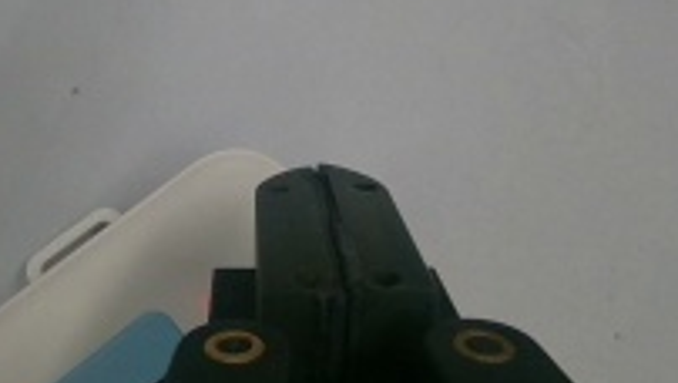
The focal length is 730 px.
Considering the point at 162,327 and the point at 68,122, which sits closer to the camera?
the point at 162,327

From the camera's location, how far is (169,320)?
0.11 meters

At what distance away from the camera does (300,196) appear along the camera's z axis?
0.10 metres

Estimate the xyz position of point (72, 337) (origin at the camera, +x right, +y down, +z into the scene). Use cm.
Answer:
(-4.2, 2.3, 11.0)

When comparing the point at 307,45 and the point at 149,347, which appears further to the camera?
the point at 307,45

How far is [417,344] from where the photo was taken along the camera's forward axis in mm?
75

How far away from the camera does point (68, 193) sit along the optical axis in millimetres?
144

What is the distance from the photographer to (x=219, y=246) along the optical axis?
0.12 meters

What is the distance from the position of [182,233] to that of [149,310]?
0.01 m

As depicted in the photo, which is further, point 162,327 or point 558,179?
point 558,179

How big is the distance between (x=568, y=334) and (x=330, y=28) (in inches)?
3.33

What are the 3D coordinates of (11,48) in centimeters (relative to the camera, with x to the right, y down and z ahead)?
(-7.1, -3.1, 15.0)

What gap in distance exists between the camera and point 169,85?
0.16 m

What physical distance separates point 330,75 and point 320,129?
0.044 ft

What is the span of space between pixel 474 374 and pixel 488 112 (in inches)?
4.41

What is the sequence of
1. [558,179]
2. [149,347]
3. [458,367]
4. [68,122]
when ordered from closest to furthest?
[458,367], [149,347], [68,122], [558,179]

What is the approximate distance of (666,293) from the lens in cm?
16.9

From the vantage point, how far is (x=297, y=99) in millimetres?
162

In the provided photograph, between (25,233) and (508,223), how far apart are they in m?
0.10

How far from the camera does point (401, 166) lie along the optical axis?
163 millimetres

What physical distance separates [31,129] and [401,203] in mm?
80

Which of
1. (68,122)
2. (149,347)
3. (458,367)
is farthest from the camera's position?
(68,122)

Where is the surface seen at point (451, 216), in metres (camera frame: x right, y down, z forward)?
(0.024, 0.005, 0.163)
